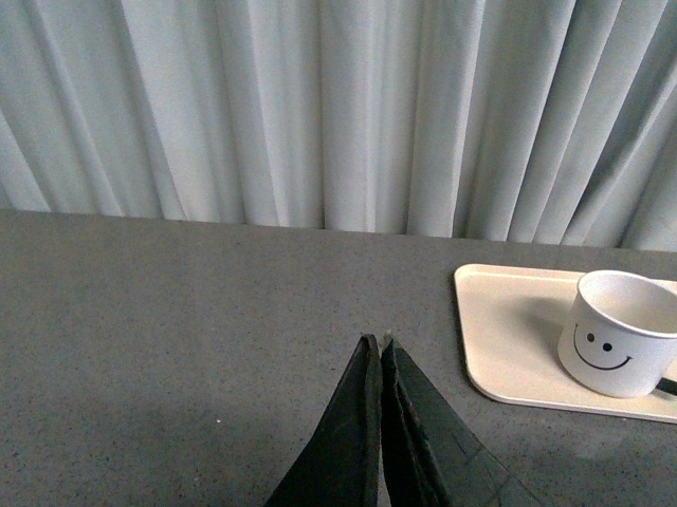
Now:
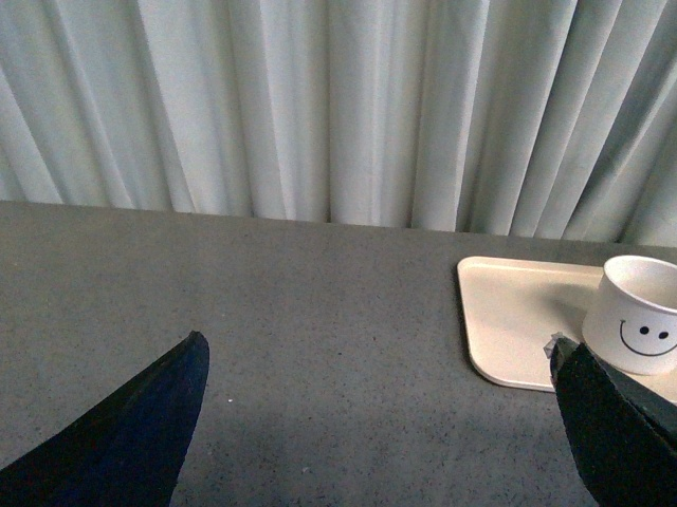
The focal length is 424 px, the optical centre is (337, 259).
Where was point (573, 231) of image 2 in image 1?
[573, 236]
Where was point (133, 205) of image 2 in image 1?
[122, 212]
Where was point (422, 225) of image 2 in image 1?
[418, 231]
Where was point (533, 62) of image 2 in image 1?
[531, 64]
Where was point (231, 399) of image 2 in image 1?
[219, 420]
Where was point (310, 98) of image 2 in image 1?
[302, 102]
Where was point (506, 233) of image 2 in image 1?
[504, 239]
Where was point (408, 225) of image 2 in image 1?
[404, 231]
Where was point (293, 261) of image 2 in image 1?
[286, 269]
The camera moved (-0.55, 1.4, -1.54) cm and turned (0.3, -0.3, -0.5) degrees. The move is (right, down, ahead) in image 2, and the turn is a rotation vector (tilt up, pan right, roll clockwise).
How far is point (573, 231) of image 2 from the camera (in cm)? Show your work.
Same point in image 1: (573, 236)
Lens distortion: small
Corrected for the turn = (573, 236) rotated by (-0.3, 0.3, 0.5) degrees = (576, 240)
Shift in y = 240 - 231 = 9 px, too small to triangulate
Estimated depth ≈ 64.4 cm
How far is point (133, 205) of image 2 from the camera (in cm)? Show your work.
Same point in image 1: (122, 212)
Lens distortion: small
Corrected for the turn = (122, 212) rotated by (-0.3, 0.3, 0.5) degrees = (125, 213)
Shift in x = 125 - 133 = -8 px, too small to triangulate
Estimated depth ≈ 73.0 cm
